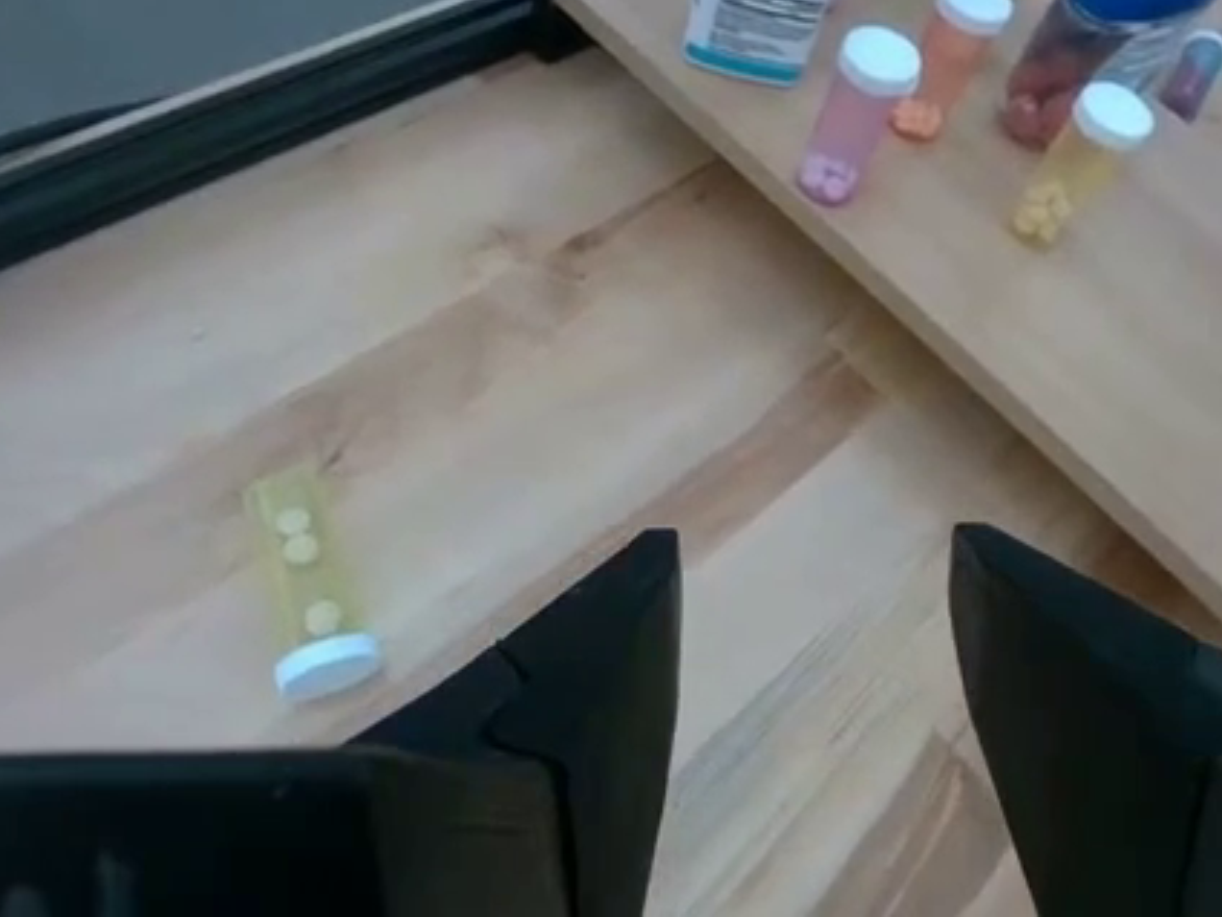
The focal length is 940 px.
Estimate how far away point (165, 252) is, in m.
0.324
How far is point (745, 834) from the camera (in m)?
0.273
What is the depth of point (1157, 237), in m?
0.381
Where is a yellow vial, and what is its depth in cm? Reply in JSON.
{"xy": [1108, 128], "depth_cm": 31.0}
